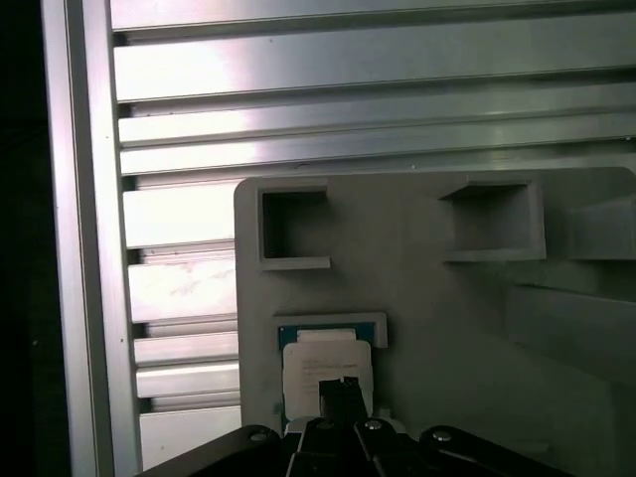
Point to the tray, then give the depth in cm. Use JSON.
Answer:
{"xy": [447, 329], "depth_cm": 20.7}

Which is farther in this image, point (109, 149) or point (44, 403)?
point (44, 403)

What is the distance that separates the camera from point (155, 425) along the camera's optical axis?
20.9 centimetres

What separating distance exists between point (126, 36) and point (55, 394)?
1112 mm

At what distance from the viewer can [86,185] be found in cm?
21.1

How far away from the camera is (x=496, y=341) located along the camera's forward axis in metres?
0.207

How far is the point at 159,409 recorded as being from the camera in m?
0.211

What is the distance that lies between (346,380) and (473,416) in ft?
0.303

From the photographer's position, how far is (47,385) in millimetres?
1018

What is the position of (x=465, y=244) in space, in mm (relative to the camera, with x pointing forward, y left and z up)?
(208, -79, -1)

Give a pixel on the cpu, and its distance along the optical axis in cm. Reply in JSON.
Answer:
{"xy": [323, 352], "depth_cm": 19.0}

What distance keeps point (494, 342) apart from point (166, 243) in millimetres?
182

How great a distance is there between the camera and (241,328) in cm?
20.4

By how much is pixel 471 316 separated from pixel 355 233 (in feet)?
0.248

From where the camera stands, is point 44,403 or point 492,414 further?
point 44,403

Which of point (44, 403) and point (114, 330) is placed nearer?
point (114, 330)

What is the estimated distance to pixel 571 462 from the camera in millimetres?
206

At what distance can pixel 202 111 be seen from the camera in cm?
21.5

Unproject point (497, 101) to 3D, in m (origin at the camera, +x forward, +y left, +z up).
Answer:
(0.218, -0.101, 0.078)
